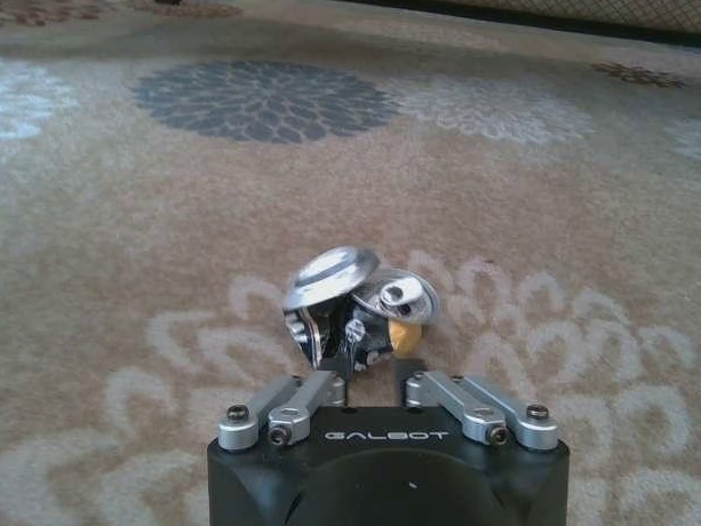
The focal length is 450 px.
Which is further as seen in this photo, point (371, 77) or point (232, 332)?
point (371, 77)

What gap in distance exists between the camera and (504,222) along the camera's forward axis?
1.354 ft

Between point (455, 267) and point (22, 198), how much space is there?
35.9 centimetres

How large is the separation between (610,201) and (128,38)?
2.824ft

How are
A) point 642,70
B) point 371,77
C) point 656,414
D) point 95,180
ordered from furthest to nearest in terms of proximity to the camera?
point 642,70
point 371,77
point 95,180
point 656,414

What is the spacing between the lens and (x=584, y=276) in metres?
0.36

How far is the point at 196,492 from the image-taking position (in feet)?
0.64

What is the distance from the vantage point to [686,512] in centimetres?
20.8

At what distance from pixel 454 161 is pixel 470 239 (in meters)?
0.16

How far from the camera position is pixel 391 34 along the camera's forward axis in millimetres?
1130

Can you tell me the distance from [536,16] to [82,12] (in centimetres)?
136.9

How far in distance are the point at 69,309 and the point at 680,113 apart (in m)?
0.95

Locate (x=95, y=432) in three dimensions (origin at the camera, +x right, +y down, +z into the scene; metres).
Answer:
(-0.122, 0.082, 0.213)

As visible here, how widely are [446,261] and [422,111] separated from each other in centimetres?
36.6

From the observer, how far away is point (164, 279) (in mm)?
304

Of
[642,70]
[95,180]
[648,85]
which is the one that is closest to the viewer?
[95,180]

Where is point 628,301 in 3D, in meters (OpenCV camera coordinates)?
(0.209, 0.029, 0.335)

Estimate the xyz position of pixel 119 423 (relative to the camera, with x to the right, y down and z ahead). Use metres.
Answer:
(-0.113, 0.079, 0.218)

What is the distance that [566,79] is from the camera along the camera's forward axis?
91.1 cm

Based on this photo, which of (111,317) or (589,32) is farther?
(589,32)

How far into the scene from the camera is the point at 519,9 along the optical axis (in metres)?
1.48

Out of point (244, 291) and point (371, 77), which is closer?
point (244, 291)

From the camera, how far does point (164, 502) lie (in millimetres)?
191
